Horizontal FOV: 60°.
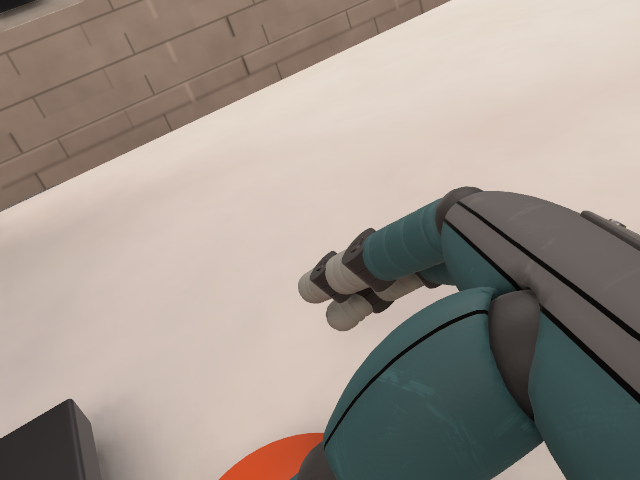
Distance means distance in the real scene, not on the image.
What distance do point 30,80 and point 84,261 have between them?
2063mm

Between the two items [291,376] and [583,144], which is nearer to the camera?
[291,376]

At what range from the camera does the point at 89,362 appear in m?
0.304

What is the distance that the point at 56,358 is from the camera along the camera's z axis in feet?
1.046

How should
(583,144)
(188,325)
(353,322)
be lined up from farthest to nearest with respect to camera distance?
(583,144) → (188,325) → (353,322)

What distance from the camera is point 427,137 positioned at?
0.418 meters

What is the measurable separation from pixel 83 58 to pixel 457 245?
2.435 meters

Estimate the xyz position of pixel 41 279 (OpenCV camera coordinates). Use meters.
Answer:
(-0.217, 0.031, 0.427)

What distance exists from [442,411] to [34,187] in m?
2.510

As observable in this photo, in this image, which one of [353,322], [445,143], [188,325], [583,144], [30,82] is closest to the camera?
[353,322]

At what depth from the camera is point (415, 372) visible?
0.078 metres

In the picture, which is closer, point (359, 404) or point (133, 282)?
point (359, 404)

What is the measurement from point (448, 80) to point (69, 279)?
0.372 metres

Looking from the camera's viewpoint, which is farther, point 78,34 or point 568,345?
point 78,34

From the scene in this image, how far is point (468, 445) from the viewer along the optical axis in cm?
7.5

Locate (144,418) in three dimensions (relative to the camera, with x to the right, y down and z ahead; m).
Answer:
(-0.080, 0.081, 0.249)

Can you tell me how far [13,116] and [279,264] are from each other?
7.327ft

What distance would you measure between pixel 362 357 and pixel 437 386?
0.540ft

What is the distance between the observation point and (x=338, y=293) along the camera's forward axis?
6.68 inches

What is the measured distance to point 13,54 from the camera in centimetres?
209.4

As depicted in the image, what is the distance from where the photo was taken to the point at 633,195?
272 mm

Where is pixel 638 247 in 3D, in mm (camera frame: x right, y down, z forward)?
(44, 1, 75)

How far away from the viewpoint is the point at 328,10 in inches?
103.37
